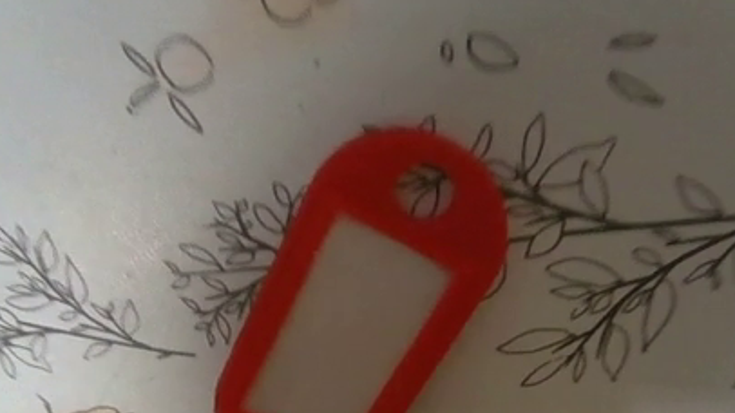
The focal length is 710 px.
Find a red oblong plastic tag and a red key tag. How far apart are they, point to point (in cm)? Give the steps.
Red oblong plastic tag: pixel (353, 183), depth ≈ 7.5 cm
Red key tag: pixel (370, 292), depth ≈ 8.1 cm
Difference across the image ≈ 1.2 cm
Depth difference = 8.1 - 7.5 = 0.6 cm
Distance = √(difference across the image² + depth difference²) = √(1.2² + 0.6²) = 1.3 cm
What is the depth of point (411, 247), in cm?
7.7
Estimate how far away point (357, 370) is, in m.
0.09
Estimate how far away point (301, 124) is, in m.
0.07
